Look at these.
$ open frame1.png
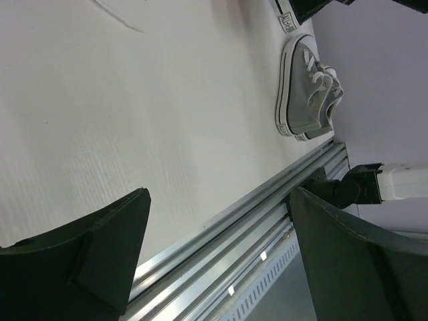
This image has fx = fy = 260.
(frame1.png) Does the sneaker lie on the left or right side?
right
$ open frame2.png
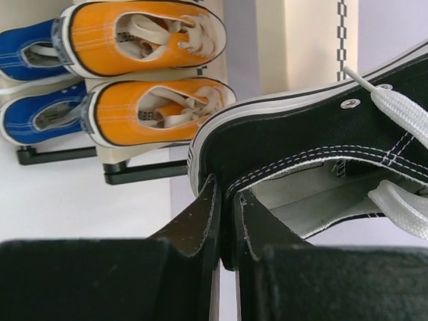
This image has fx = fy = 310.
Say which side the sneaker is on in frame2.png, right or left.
left
